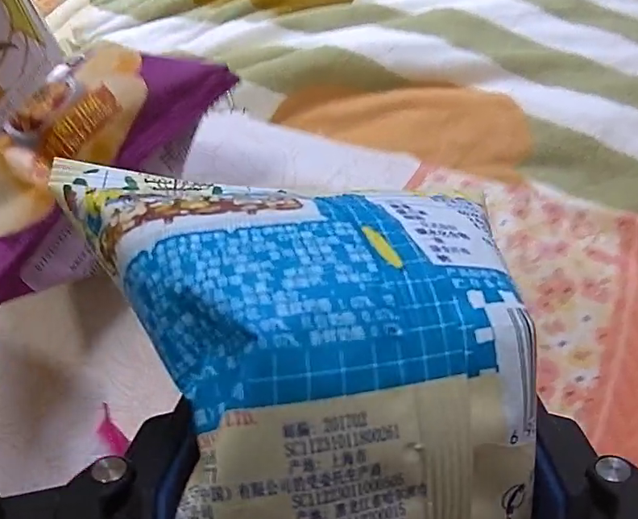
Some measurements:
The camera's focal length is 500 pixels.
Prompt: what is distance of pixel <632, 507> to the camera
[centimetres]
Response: 6.0 centimetres from the camera.

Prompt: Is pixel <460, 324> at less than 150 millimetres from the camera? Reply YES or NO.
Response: YES

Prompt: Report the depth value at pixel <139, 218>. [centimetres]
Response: 8.9 centimetres, roughly.

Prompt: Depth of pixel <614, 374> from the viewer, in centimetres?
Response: About 16.6 centimetres.

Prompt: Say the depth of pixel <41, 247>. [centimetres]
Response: Its depth is about 16.8 centimetres.

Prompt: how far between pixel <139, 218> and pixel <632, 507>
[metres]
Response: Close to 0.100 metres.

